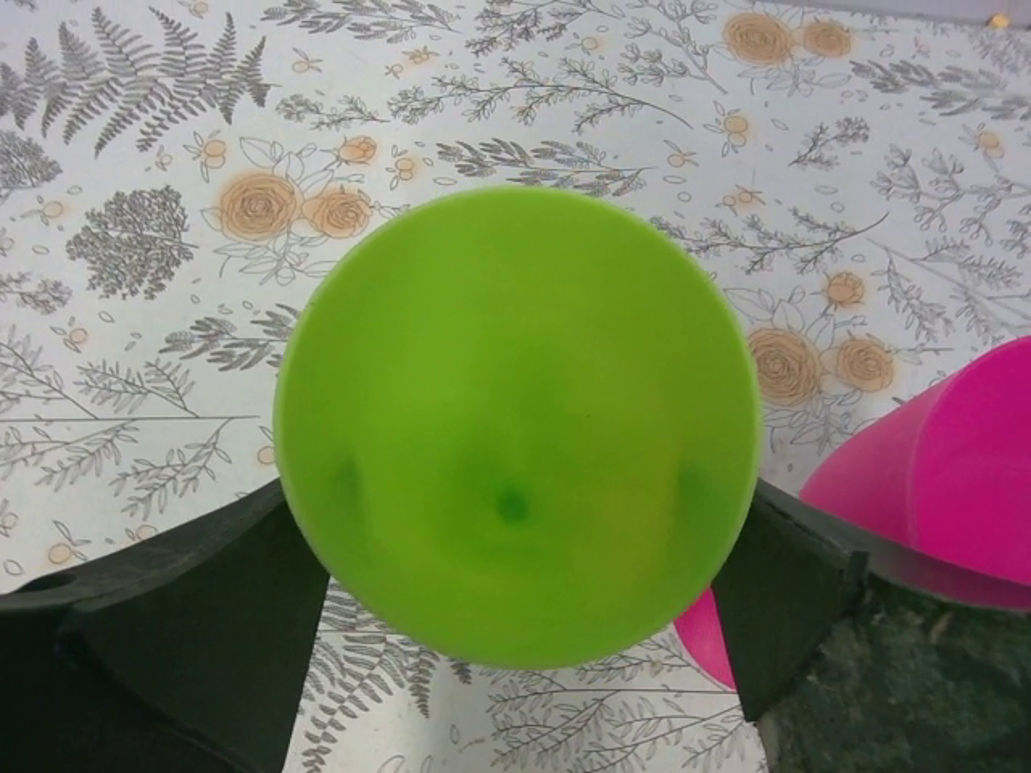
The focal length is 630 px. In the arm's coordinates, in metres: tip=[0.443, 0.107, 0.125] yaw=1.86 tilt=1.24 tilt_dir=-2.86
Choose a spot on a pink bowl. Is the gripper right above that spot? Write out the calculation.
Pink bowl: at (936, 475)
Going straight down, the gripper lands at: (517, 478)
Offset right in the picture ≈ 0.071 m
Offset up in the picture ≈ -0.012 m
Picture right, in the arm's axes = (cos(yaw), sin(yaw)) = (cos(1.86), sin(1.86)) = (-0.285, 0.958)
Picture up, in the arm's axes = (-sin(yaw), cos(yaw)) = (-0.958, -0.285)
Move = offset right × picture right + offset up × picture up = 0.071 × (-0.285, 0.958) + (-0.012) × (-0.958, -0.285) = (-0.009, 0.071) m
New position = tip + move = (0.443, 0.107) + (-0.009, 0.071) = (0.434, 0.178) m
Length of the move = √((-0.009)² + 0.071²) = 0.072 m
Lined up (within 0.02 m)? 0.072 ≥ 0.02, so no
